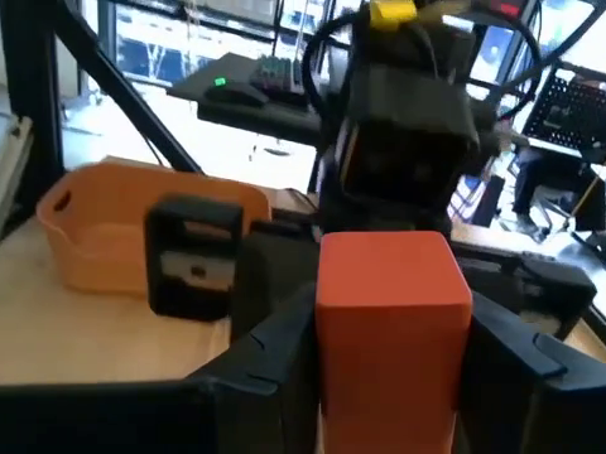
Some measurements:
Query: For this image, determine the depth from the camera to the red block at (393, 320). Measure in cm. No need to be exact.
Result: The depth is 8 cm.
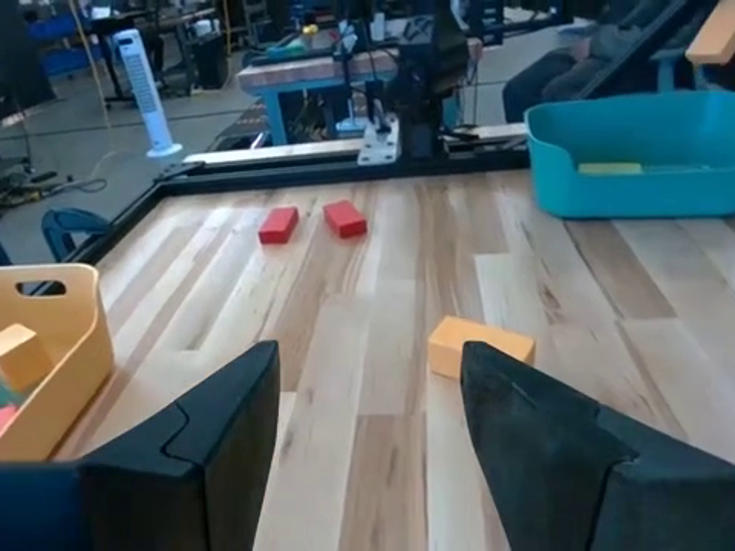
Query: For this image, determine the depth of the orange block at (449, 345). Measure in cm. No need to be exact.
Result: The depth is 32 cm.
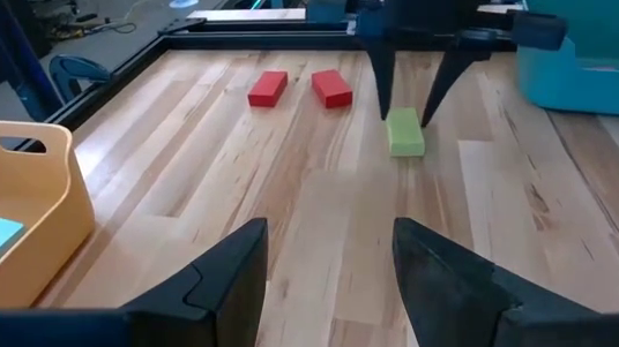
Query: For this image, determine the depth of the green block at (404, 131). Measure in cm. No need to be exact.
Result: The depth is 34 cm.
